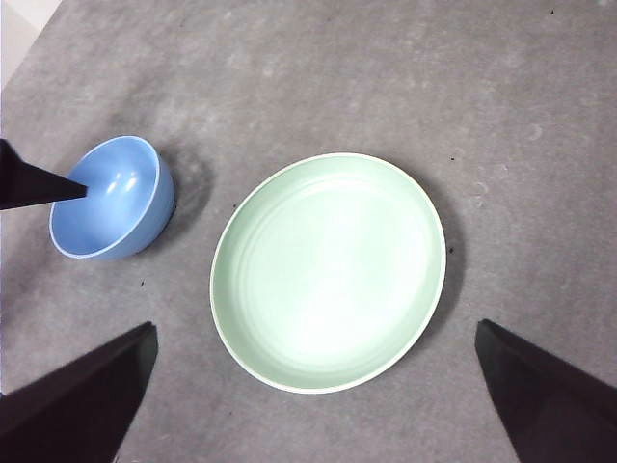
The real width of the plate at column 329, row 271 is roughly 19.1 centimetres.
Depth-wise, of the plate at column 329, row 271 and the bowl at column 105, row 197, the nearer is the plate.
